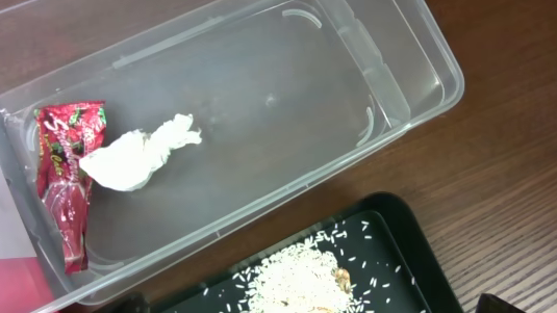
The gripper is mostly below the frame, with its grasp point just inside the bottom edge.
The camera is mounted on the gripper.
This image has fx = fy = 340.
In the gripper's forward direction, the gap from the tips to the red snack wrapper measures seven inches.
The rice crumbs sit eleven inches from the camera.
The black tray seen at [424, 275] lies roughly eight inches from the fingertips.
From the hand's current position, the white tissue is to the left.
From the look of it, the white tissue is ten inches from the camera.
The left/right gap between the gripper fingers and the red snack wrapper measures eight inches to the left.
